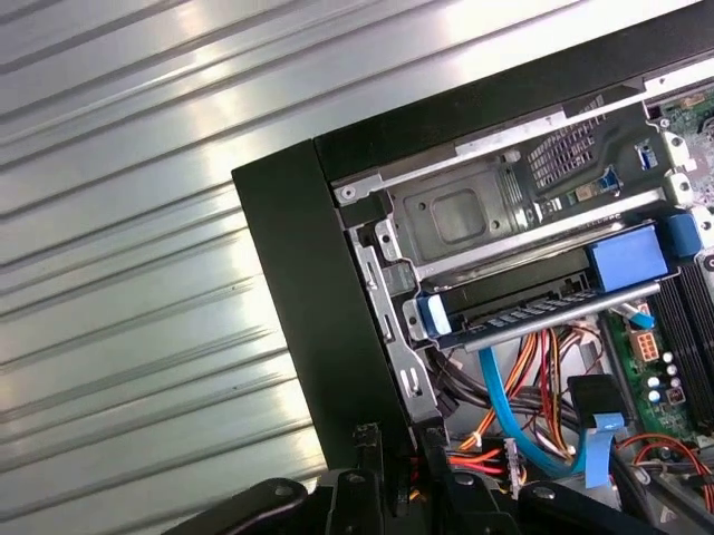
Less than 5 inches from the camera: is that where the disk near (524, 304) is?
No
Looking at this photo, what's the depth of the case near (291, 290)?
About 6.8 inches
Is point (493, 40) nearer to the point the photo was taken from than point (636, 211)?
No
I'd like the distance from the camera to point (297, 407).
About 13.7 inches
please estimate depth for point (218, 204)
About 13.9 inches
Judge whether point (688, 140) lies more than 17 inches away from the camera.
No
